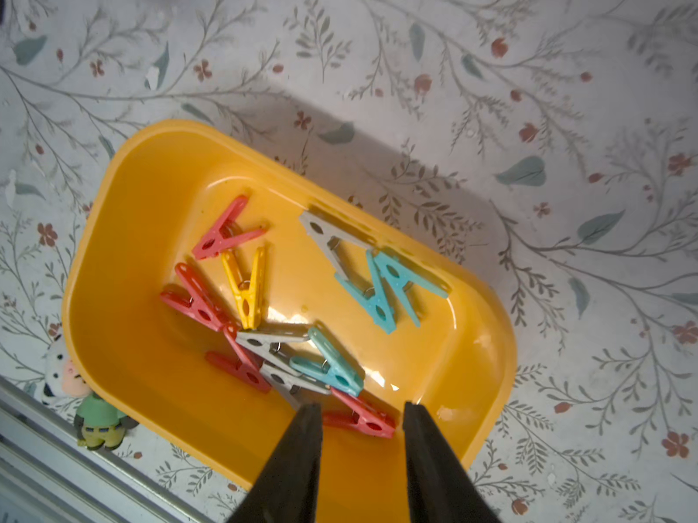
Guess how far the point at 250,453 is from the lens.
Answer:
19.2 cm
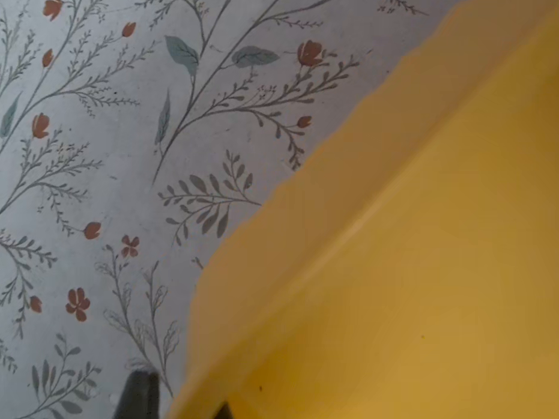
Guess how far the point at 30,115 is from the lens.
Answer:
22.9 cm
